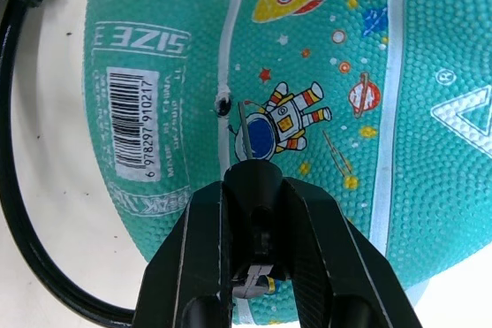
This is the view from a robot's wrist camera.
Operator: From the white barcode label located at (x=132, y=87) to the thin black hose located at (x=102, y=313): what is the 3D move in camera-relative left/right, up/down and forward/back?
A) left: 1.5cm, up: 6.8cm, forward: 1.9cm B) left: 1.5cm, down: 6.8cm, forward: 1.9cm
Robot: B)
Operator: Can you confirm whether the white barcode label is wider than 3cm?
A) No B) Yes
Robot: A)
